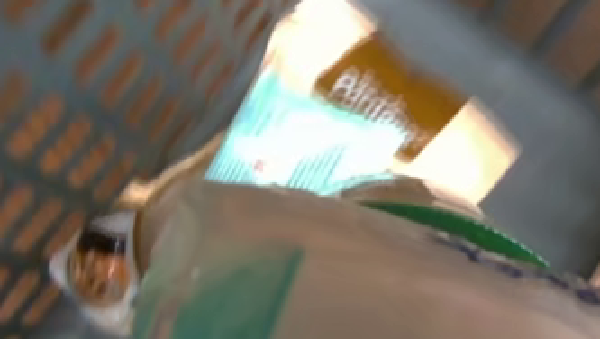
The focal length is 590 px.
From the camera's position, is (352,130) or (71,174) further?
(352,130)

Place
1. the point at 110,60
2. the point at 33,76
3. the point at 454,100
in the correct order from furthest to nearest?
the point at 454,100 → the point at 110,60 → the point at 33,76

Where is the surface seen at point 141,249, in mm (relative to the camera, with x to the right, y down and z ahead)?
(-73, 38, 285)

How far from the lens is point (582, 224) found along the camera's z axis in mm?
322

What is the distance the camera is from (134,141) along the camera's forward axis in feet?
0.93

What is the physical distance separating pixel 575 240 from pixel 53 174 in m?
0.27

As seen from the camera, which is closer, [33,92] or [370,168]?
[33,92]

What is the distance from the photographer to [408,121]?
31.6 cm

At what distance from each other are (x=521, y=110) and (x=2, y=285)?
28.5cm

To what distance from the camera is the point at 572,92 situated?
332 millimetres

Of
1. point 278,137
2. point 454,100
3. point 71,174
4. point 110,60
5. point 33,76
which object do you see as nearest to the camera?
point 33,76

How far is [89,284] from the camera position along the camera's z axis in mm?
290

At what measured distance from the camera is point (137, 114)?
0.897 feet

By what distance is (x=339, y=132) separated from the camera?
299 mm

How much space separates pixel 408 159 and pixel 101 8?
161 mm

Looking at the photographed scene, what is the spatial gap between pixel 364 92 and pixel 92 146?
13.7 centimetres

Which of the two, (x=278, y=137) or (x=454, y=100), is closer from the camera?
(x=278, y=137)

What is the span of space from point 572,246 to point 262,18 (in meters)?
0.21

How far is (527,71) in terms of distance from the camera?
341 mm

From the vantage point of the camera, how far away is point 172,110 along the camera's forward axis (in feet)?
0.97

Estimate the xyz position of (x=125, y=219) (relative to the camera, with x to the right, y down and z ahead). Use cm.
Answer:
(-8.3, 2.5, 29.6)

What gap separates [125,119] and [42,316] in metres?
0.12

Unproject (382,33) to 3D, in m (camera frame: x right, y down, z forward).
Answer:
(0.049, -0.079, 0.347)
